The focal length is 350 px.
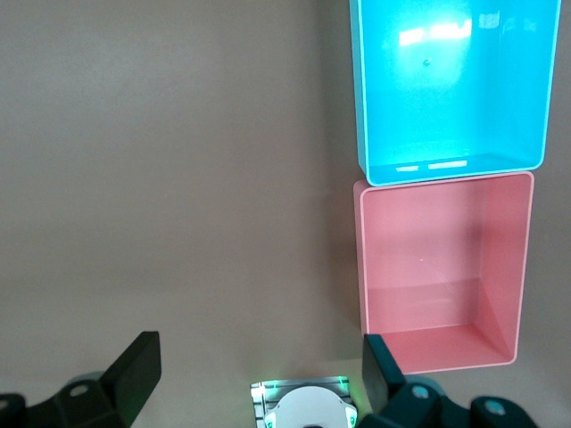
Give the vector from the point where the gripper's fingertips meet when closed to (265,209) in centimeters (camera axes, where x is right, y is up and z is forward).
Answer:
(-2.6, 7.0, 41.2)

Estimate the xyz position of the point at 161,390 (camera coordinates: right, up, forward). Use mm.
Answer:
(-249, -348, 677)

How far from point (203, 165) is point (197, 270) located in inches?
7.32

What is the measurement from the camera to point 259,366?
26.17 inches

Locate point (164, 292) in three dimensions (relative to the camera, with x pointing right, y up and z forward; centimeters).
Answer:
(-22.0, -13.9, 61.6)

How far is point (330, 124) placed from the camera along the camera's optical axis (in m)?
0.539

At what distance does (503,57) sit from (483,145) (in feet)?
0.432

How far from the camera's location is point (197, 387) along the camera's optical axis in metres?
0.676

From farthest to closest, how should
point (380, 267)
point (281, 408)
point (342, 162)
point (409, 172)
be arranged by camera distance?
point (281, 408) → point (380, 267) → point (342, 162) → point (409, 172)

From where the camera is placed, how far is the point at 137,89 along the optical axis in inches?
20.42

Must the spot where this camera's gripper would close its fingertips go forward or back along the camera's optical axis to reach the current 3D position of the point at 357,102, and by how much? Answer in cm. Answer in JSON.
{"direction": "forward", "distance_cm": 33.6}

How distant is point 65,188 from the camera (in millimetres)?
559

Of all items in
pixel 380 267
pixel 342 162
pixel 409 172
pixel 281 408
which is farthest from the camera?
pixel 281 408

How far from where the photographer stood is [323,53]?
20.06 inches

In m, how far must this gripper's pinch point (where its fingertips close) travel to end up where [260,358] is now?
0.543

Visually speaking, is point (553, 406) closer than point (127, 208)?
No

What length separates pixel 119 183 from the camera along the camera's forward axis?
55.8 centimetres

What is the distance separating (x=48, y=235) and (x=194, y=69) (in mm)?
375

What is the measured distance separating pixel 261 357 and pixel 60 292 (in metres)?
0.384

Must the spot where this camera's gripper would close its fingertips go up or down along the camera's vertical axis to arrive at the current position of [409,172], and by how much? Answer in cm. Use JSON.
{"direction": "up", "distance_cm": 12.4}

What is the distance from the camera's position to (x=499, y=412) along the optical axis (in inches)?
3.65

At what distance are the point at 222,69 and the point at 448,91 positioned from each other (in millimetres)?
348

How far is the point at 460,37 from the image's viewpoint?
0.511 m

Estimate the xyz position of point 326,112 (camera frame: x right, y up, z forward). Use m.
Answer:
(0.059, 0.159, 0.534)

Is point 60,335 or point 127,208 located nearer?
point 127,208

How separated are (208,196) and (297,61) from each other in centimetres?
25.2
